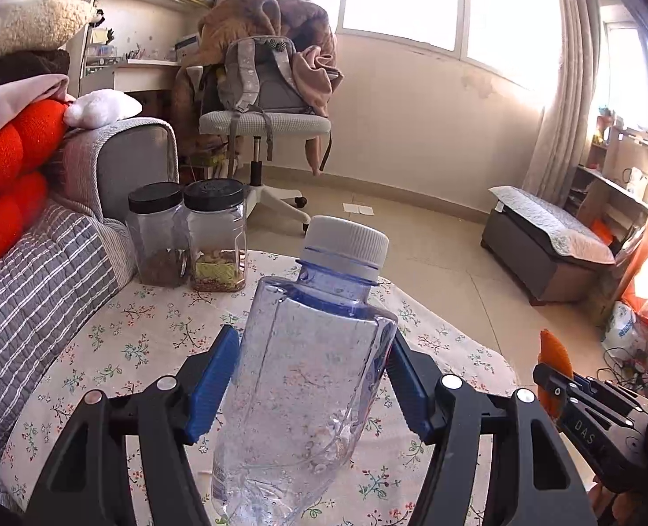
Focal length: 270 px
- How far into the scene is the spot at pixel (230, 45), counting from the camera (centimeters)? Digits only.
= 76
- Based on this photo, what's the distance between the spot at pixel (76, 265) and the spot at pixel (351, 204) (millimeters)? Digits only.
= 1440
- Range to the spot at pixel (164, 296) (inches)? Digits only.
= 15
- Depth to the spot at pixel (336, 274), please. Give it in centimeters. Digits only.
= 9
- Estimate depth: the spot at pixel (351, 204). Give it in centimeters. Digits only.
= 157
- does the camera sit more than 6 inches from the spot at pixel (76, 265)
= yes
